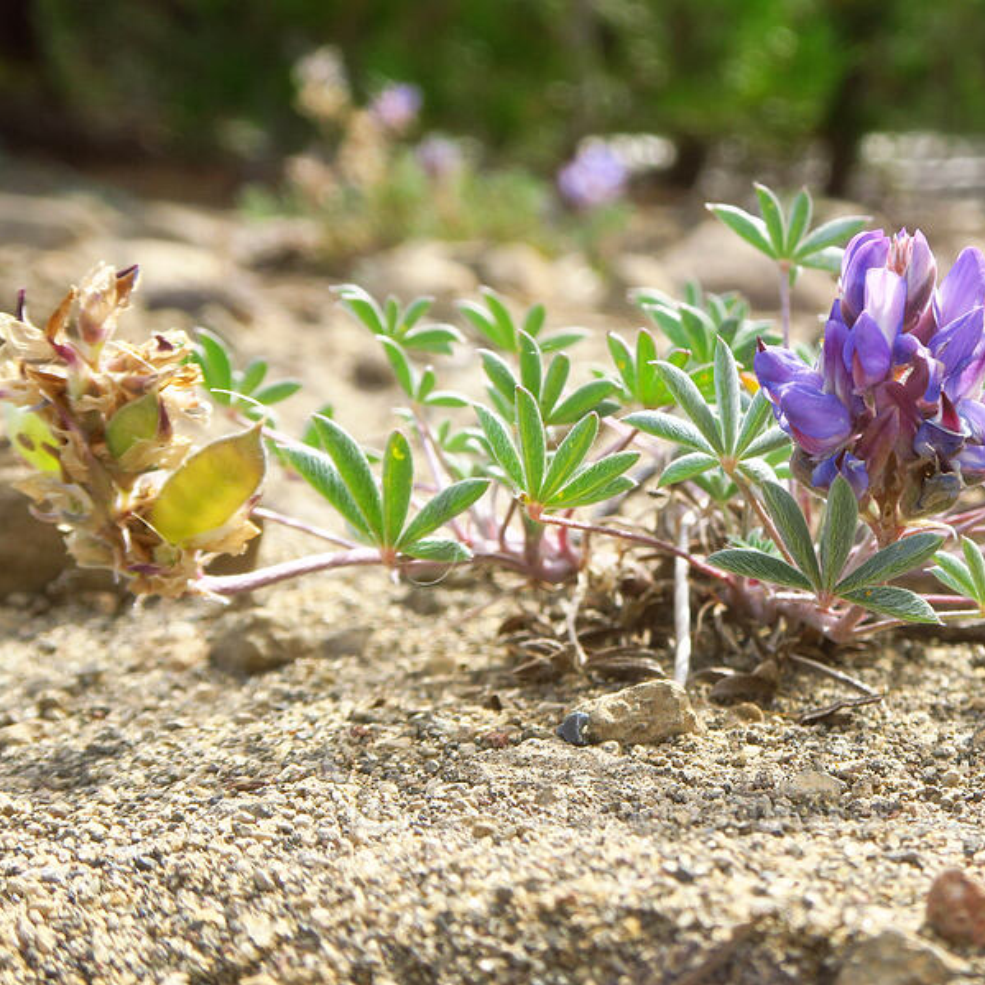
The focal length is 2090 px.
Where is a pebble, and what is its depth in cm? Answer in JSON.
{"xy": [640, 714], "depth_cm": 22.3}
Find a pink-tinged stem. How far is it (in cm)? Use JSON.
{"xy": [637, 540], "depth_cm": 22.5}
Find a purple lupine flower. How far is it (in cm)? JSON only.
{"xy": [898, 382], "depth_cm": 20.3}
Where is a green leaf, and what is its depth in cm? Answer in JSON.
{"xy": [352, 471], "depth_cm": 21.8}
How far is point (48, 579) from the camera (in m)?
0.283
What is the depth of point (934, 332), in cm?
20.7
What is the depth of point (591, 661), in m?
0.241
